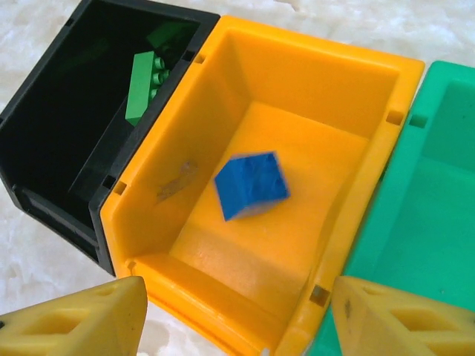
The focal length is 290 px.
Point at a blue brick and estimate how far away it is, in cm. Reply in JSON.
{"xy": [251, 185], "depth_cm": 17.7}
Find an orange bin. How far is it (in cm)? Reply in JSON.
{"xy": [312, 55], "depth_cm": 16.2}
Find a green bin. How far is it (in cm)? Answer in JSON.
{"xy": [438, 185], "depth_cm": 19.1}
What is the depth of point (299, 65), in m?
0.174
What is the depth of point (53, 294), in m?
0.248
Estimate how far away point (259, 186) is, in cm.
17.9
